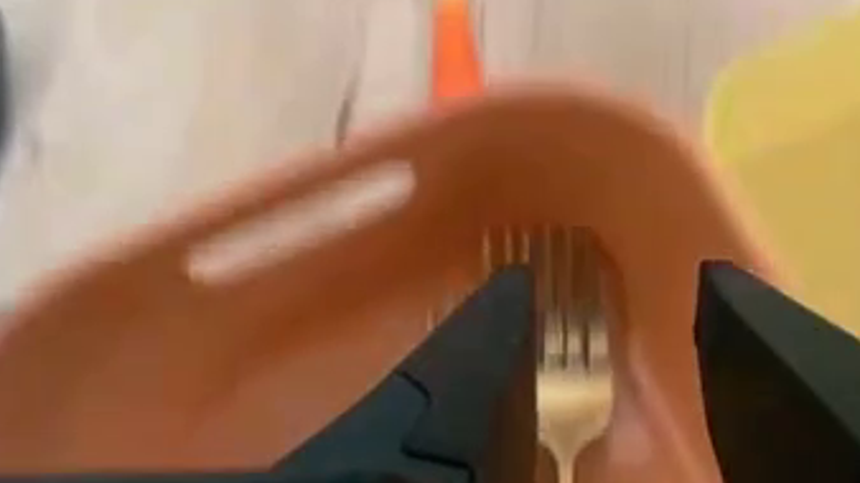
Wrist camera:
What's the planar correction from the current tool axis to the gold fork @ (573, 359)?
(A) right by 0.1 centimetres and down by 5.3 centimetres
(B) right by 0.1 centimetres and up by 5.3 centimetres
A
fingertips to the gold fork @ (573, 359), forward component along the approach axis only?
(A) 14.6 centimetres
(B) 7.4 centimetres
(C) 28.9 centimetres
B
